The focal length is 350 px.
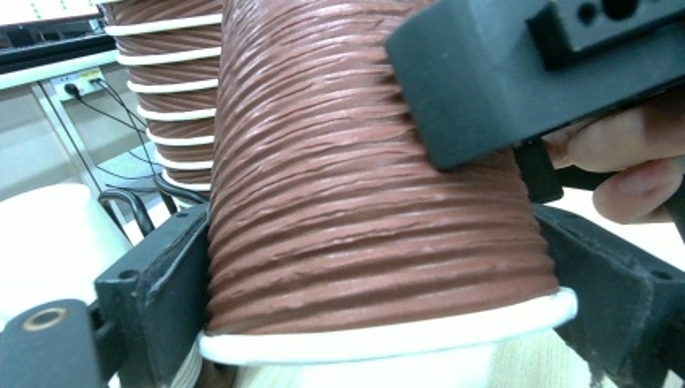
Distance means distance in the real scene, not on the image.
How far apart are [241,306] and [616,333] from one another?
0.069 m

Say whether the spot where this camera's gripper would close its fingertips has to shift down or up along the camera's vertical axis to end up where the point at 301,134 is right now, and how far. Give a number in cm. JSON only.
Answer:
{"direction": "up", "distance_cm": 1.8}

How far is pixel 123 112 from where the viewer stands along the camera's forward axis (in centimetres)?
140.3

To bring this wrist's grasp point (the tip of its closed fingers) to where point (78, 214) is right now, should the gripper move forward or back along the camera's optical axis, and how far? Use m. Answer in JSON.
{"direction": "forward", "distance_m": 0.045}

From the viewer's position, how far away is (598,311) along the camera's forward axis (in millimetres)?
68

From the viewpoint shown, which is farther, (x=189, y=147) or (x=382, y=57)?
(x=189, y=147)

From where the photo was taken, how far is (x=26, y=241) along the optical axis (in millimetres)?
143

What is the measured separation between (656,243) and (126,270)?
38.7 centimetres

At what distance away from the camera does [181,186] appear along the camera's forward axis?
0.668ft

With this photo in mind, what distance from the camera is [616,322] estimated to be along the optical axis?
6.4 centimetres

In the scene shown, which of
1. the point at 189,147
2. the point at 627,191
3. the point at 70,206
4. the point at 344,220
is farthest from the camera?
the point at 189,147

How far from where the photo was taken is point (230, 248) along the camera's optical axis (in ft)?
0.223

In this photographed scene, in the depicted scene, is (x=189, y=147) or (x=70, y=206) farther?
(x=189, y=147)

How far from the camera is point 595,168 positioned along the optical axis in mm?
121

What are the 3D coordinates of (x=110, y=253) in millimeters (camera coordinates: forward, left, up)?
(173, 115, -29)

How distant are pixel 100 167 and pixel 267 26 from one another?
5.400 ft

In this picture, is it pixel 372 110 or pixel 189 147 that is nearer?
pixel 372 110

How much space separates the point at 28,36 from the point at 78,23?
18.6cm

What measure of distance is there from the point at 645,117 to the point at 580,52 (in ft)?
0.257

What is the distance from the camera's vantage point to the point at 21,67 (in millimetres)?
787

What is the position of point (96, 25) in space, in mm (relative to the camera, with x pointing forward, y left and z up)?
(1539, 1090, 751)

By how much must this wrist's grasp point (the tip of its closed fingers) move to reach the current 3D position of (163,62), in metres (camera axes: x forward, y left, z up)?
(0.053, 0.095, 0.071)

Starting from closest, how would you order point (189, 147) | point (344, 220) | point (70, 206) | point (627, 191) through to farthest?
point (344, 220), point (627, 191), point (70, 206), point (189, 147)

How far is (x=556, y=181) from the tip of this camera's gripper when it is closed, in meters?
0.072

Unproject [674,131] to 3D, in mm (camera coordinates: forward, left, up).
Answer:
(96, -92, 17)

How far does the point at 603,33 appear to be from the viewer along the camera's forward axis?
0.044 meters

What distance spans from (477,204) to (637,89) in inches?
1.07
